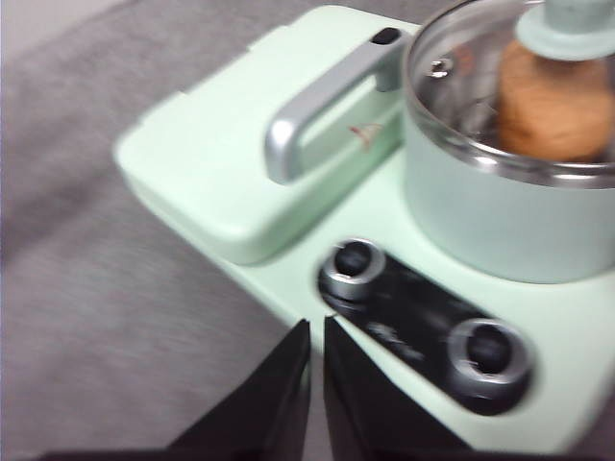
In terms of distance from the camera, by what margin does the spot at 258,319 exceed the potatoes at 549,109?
About 10.5 cm

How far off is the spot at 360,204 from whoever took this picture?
About 30.4 cm

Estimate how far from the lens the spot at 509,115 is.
About 23.9 cm

